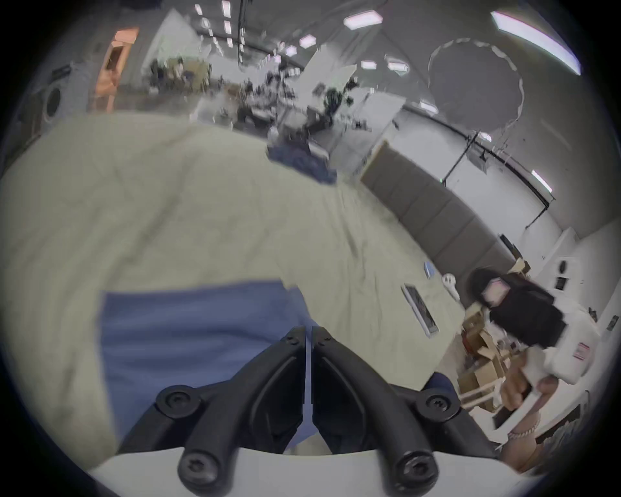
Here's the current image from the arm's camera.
camera-nearest of the surface at (354,143) and the surface at (162,325) - the surface at (162,325)
depth order the surface at (201,259) vs the surface at (220,306) - farther - the surface at (201,259)
the surface at (311,97) z distance from camera - 446.1 centimetres
range to the surface at (172,159) - 32.7 centimetres
3D dist the surface at (172,159) to the surface at (354,143) - 318.4 centimetres
